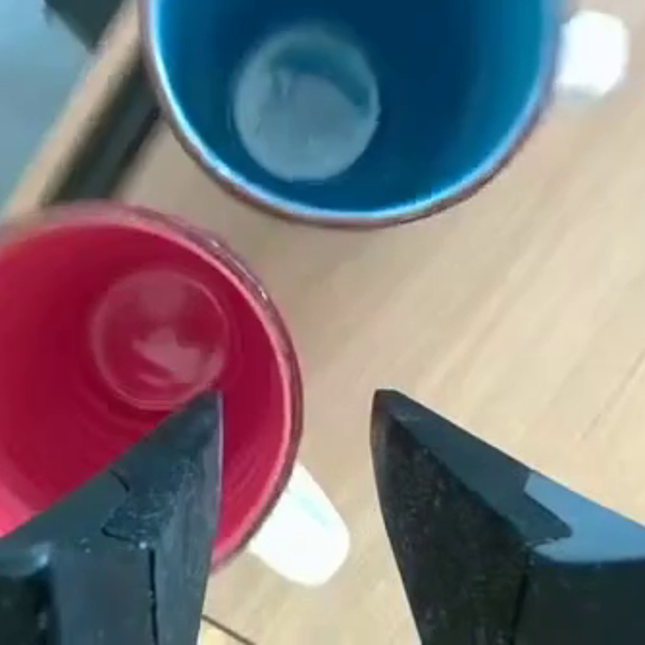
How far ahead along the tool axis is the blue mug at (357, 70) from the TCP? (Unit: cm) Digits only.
14
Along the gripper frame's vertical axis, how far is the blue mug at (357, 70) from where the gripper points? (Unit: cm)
up: 6
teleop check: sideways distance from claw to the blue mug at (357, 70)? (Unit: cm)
right: 3
